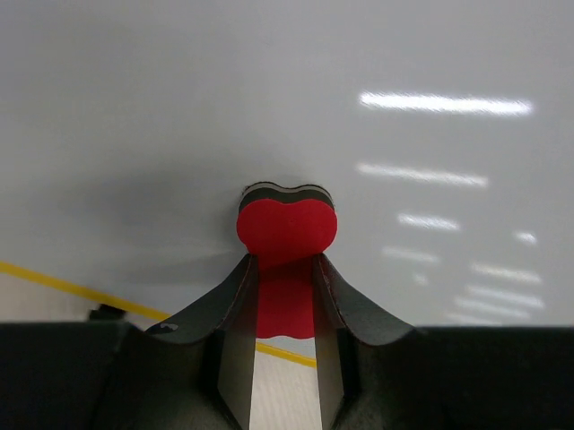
Between point (186, 153) and point (21, 316), the object deeper in the scene is point (21, 316).
From the lens, the red block located at (287, 232) is about 0.130m away.
Looking at point (376, 245) and point (465, 43), what sits nearer the lens is point (465, 43).
Point (429, 143) is at a depth of 0.135m.
Point (473, 336) appears at a camera distance of 0.034m.
The estimated distance from point (376, 245) to the red block located at (287, 232) is 0.044m.
The camera's distance to point (332, 359) comes out to 0.076m.
